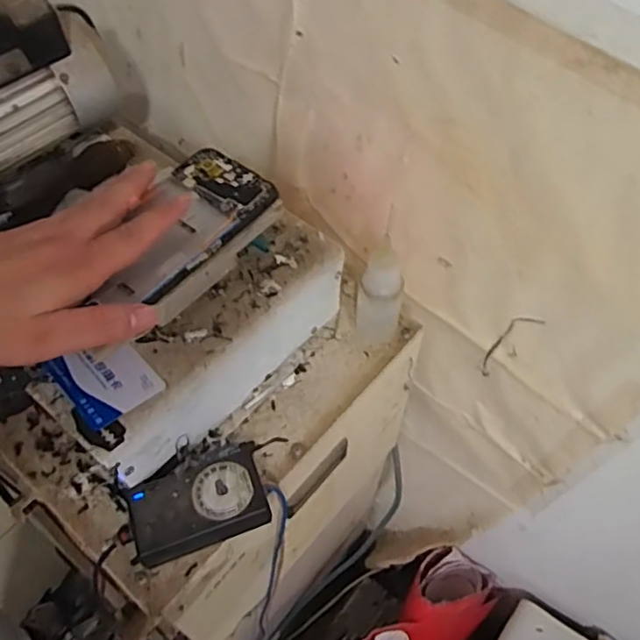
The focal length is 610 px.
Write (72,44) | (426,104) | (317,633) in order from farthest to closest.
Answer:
(317,633) → (72,44) → (426,104)

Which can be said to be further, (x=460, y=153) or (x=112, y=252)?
(x=460, y=153)

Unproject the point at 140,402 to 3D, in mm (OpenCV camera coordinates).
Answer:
(-118, 54, 403)

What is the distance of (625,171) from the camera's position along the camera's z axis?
388 mm

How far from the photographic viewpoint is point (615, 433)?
0.543 metres

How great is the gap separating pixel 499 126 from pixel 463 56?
53 millimetres

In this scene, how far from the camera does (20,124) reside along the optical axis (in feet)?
1.784

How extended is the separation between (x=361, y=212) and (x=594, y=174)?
0.765ft

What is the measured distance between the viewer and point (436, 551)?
936mm

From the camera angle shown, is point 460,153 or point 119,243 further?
point 460,153

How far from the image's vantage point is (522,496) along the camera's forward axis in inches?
28.37

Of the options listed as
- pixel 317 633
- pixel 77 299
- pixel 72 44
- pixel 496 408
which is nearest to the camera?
pixel 77 299

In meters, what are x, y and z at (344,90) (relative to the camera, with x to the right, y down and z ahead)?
(0.021, -0.191, 0.512)

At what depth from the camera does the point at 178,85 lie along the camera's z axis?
66.1 centimetres

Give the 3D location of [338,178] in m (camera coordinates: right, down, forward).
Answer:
(0.018, -0.134, 0.579)

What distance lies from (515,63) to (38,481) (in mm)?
444

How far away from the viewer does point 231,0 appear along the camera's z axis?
530 millimetres

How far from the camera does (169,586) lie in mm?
415

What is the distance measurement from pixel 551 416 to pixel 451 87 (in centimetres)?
32.0

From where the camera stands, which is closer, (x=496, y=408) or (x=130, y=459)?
(x=130, y=459)

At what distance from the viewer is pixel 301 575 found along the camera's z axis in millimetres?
933

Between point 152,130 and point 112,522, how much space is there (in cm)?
50.4

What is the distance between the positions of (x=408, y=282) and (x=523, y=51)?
245mm
